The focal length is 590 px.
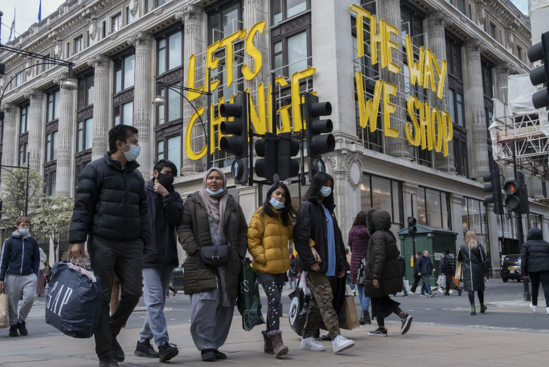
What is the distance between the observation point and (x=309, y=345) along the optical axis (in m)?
7.03

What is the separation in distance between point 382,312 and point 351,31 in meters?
26.8

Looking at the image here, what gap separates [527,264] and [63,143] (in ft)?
142

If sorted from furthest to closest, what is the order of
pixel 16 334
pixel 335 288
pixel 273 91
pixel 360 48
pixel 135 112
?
pixel 135 112 → pixel 360 48 → pixel 273 91 → pixel 16 334 → pixel 335 288

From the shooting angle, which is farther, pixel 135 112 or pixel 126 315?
pixel 135 112

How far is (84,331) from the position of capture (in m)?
5.05

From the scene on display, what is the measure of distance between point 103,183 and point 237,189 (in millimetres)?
29021

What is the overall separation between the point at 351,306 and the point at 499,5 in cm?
4895

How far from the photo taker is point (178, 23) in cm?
4086

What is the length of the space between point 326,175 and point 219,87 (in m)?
30.6

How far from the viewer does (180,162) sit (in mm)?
39402

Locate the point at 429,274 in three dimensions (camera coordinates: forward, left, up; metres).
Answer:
(21.96, -5.69, -3.35)

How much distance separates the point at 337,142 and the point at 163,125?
49.6 feet

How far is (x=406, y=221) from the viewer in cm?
3588

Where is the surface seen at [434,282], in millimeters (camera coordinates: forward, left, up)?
(28925, -7743, -4757)

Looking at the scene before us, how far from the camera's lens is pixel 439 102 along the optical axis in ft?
131

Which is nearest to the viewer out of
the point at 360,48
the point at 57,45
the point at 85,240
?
the point at 85,240

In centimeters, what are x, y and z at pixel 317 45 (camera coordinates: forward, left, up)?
(3182, -229, 741)

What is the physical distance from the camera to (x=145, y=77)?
42.2m

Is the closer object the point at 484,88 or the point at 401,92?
the point at 401,92

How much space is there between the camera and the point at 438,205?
39.5 meters

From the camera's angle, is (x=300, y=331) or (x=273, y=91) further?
(x=273, y=91)

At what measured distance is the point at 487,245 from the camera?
44.3 m
